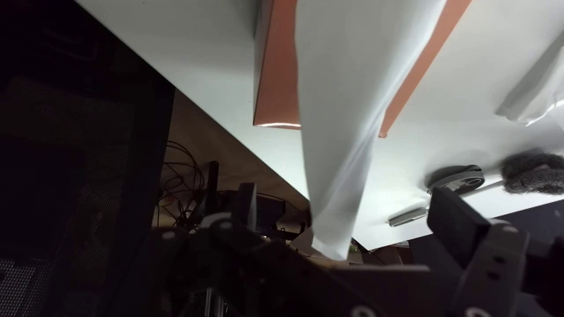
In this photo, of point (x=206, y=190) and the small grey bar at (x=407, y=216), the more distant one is point (x=206, y=190).
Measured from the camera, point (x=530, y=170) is 20.0in away.
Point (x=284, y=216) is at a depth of 85.5in.
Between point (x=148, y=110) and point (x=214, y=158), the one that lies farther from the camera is point (x=214, y=158).
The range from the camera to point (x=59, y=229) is 14.4in.
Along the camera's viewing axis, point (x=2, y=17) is 15.4in out.
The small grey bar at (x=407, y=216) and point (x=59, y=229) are 23.1in apart.
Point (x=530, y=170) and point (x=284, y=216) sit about 68.7in from each other.
